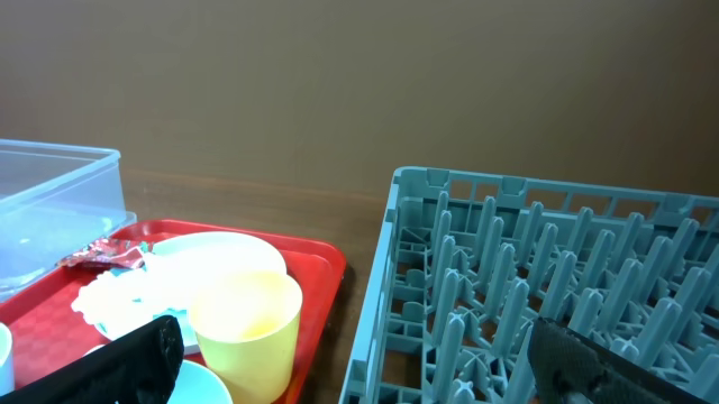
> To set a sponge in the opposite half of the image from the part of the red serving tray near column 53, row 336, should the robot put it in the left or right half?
Right
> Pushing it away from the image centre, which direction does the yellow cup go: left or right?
Left
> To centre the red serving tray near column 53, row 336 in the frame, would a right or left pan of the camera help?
Left
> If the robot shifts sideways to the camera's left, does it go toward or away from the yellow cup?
Toward
